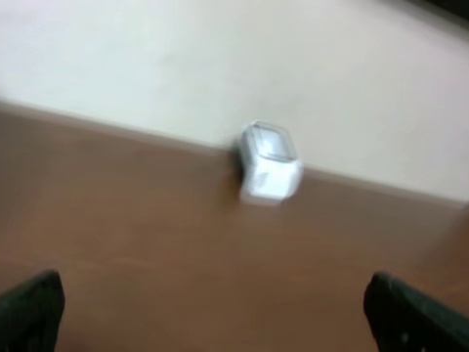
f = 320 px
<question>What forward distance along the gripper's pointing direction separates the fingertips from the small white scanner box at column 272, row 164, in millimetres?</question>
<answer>406</answer>
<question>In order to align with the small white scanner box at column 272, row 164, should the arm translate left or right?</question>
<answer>right</answer>
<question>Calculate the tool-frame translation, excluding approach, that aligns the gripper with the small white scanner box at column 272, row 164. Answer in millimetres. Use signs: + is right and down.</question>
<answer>(97, 140)</answer>
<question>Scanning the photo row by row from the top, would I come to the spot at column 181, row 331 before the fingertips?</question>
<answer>no</answer>
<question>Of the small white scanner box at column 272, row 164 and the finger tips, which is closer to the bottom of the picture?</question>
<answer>the finger tips</answer>
